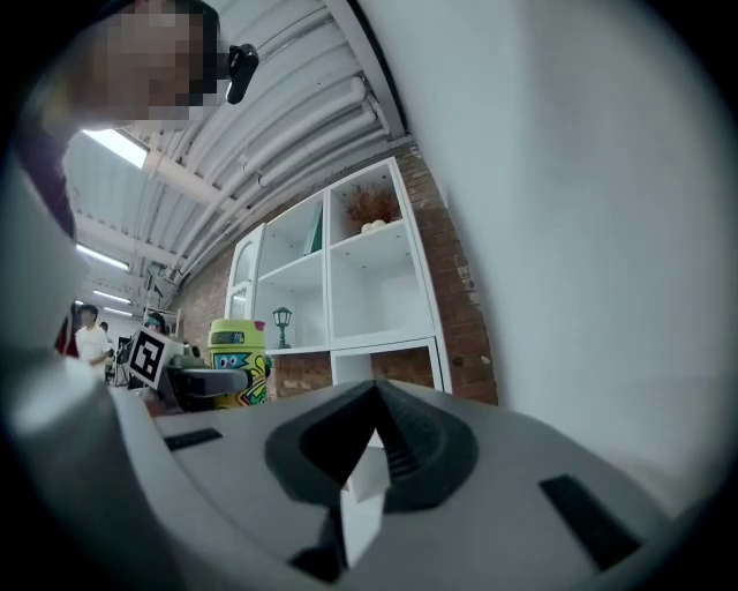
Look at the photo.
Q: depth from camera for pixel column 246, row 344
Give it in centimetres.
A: ~19.7 cm
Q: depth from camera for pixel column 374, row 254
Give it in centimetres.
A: ~63.1 cm
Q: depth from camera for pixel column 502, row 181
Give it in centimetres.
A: ~26.8 cm
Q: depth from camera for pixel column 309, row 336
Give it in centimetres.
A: ~81.4 cm
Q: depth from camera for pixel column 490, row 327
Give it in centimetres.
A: ~54.9 cm
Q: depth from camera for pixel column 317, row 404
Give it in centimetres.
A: ~7.5 cm
